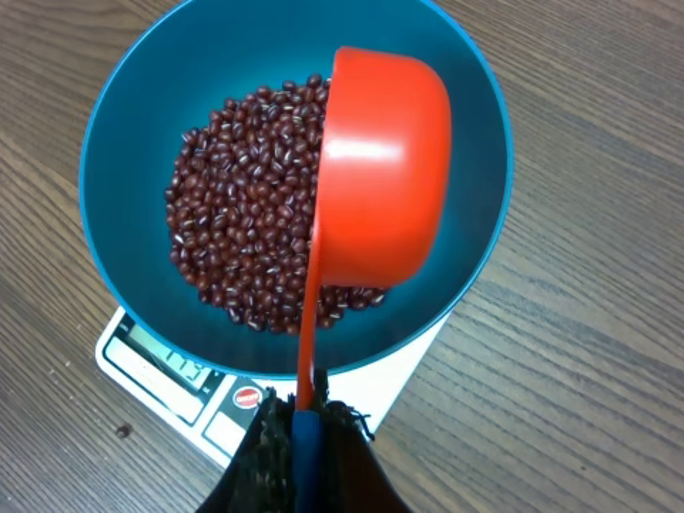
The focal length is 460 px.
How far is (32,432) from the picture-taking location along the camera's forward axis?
25.9 cm

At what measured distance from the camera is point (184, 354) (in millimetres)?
161

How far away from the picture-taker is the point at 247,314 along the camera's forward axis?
0.686 ft

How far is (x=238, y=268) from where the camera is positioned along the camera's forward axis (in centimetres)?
21.2

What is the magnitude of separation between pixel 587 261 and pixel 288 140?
17.6cm

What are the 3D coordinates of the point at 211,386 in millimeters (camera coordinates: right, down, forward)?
(-69, 69, 241)

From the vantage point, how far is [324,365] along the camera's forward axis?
16.8 cm

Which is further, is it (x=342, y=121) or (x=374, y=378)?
(x=374, y=378)

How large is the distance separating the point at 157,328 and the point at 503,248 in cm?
18.9

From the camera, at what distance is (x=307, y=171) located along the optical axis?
0.221 metres

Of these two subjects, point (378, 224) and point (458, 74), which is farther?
point (458, 74)

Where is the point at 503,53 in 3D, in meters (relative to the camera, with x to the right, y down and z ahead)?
(0.099, -0.125, 0.289)

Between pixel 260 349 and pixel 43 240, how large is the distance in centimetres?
18.8

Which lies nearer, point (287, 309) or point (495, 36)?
point (287, 309)

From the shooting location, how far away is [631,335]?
0.252 metres

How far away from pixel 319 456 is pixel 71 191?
0.282 metres

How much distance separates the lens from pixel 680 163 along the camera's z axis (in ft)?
0.883

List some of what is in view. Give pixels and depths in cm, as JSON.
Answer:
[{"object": "blue bowl", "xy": [130, 130], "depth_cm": 19.8}]
